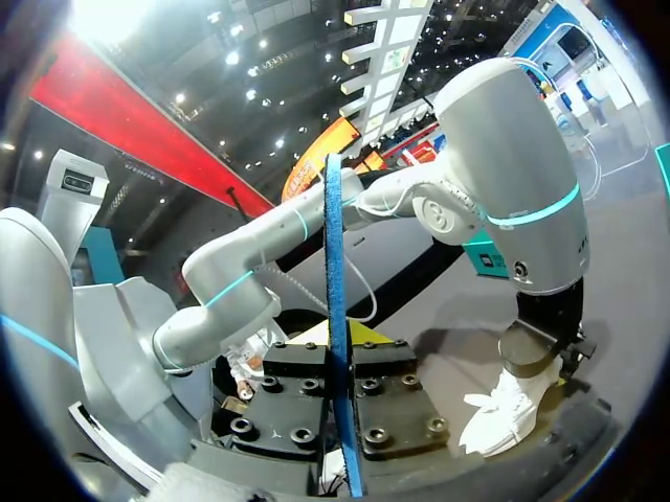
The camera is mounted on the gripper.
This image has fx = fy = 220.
<question>The spot at (205,92) or the spot at (216,230), which one's closer?
(1) the spot at (205,92)
(2) the spot at (216,230)</question>
<answer>1</answer>
<question>Does the spot at (304,322) lie beyond 4.7 meters of the camera?
(1) Yes
(2) No</question>
<answer>2</answer>
<question>How far does the spot at (304,322) sit from the spot at (370,116)?
(1) 7.03 meters
(2) 3.51 meters</question>
<answer>1</answer>
<question>I want to know how far the spot at (370,116) is from the camera.
(1) 6.89 meters
(2) 12.24 meters</question>
<answer>1</answer>
